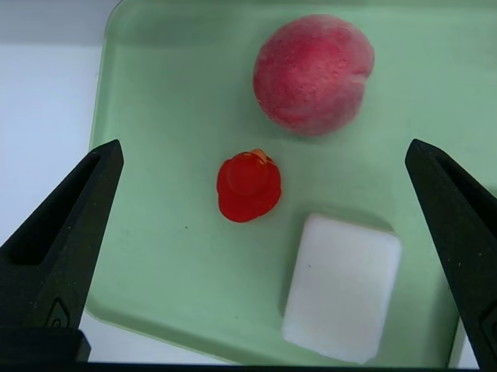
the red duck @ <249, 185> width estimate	4.7 cm
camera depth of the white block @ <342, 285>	23.1 cm
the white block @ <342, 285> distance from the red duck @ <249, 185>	8.5 cm
